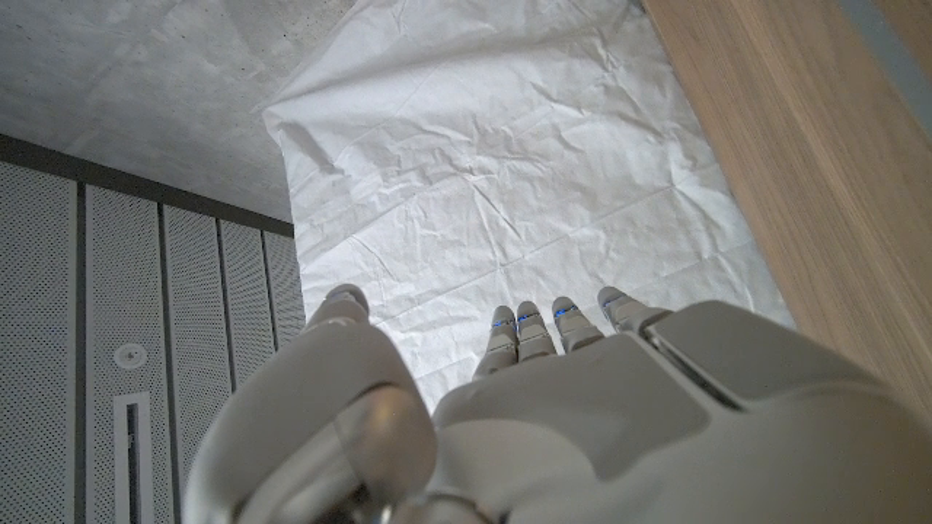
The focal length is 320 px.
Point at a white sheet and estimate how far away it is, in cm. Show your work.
Pixel: (506, 179)
Edge pixels: (296, 226), (700, 133)
Span in pixels = sqrt((700 - 296)**2 + (226 - 133)**2) = 415 px
Actual span ~ 83.3 cm
Distance = focal length * actual span / span in pixels = 320 * 83.3 / 415 = 64.2 cm
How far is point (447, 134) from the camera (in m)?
0.66
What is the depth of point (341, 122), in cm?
78.7
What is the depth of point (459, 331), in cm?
59.3
